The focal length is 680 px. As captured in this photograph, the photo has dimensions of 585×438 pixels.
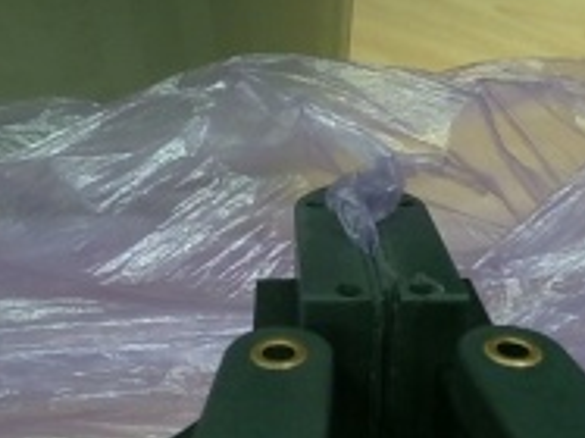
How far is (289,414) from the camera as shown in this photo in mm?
63

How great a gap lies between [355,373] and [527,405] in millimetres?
22

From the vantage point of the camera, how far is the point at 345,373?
0.081 meters

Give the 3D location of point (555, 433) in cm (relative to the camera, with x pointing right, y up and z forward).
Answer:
(2.3, -1.9, 6.0)

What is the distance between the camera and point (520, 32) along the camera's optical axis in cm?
27.2

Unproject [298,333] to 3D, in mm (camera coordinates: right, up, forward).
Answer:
(1, -12, 75)

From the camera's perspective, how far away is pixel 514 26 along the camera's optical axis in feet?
0.902

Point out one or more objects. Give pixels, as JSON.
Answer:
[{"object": "purple bag", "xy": [26, 236]}]

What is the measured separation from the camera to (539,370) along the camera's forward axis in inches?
2.70

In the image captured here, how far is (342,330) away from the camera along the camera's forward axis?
80 millimetres

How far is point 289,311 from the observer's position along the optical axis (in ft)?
0.288

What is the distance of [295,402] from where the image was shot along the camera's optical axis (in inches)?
2.53
